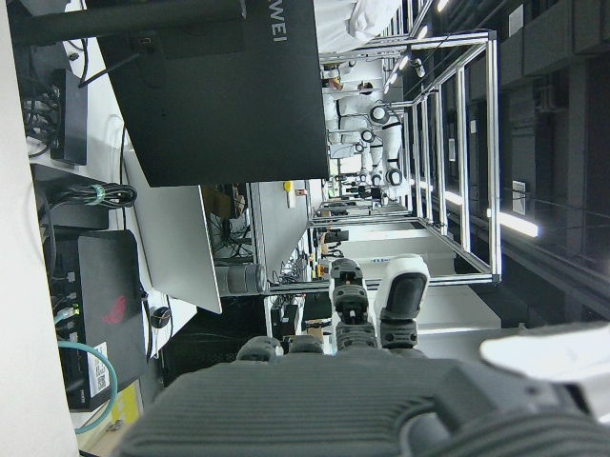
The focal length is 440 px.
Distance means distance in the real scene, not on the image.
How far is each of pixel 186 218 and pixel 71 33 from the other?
1.239 ft

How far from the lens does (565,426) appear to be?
63mm

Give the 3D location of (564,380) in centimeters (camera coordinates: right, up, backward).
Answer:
(4.5, -2.6, -7.6)

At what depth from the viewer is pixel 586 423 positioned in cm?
6.6

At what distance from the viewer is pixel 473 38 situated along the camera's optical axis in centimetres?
190.9

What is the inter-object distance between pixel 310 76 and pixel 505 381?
0.597 metres

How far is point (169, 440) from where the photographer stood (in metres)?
0.081

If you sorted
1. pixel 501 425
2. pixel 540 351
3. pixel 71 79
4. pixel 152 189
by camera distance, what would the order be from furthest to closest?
pixel 152 189 → pixel 71 79 → pixel 540 351 → pixel 501 425

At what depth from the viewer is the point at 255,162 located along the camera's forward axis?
0.700 metres

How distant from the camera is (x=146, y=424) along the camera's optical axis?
3.38 inches

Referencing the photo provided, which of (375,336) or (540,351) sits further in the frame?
(375,336)

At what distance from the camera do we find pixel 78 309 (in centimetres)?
64.2

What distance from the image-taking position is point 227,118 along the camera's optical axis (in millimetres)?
670

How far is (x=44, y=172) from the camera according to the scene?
600 millimetres

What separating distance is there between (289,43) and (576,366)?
58.5cm

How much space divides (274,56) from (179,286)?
19.88 inches

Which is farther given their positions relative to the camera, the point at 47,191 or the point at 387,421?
the point at 47,191

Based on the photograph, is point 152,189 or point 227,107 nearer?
point 227,107

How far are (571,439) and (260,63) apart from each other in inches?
24.52

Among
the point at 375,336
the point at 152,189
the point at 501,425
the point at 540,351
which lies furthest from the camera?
the point at 152,189

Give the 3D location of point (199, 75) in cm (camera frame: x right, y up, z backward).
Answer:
(-15.6, 22.8, -64.5)

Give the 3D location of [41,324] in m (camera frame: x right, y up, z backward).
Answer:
(-0.307, -0.107, -0.510)

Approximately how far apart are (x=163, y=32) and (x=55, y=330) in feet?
1.460
